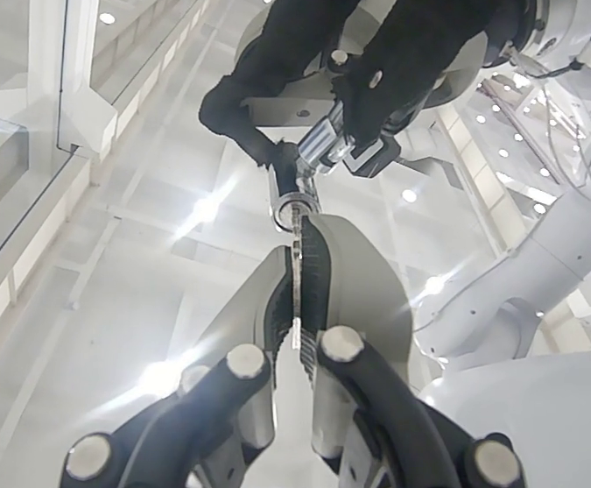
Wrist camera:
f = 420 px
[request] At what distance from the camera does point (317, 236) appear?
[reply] 12 centimeters
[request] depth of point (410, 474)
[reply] 7 centimeters
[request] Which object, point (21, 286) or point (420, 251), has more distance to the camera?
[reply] Point (420, 251)
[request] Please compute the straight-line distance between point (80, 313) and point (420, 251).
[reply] 359 centimeters
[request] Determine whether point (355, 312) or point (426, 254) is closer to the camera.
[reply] Point (355, 312)
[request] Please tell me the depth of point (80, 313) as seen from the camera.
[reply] 363 centimeters
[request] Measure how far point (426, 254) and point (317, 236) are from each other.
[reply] 495 centimeters
